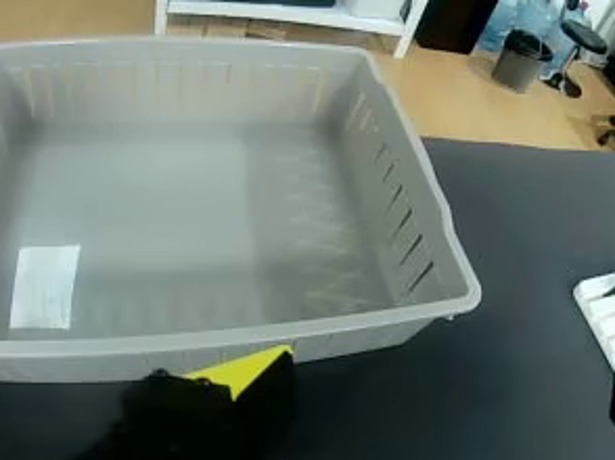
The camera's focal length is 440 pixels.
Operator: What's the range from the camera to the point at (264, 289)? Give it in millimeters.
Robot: It's 292 mm away.
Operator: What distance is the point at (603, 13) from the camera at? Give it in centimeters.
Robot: The depth is 216.3 cm.
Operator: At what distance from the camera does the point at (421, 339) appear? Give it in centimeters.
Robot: I'd say 28.4 cm.
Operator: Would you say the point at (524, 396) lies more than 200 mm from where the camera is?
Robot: Yep
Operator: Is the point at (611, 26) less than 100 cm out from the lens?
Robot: Nope
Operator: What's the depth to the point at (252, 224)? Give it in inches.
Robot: Roughly 12.7 in from the viewpoint.
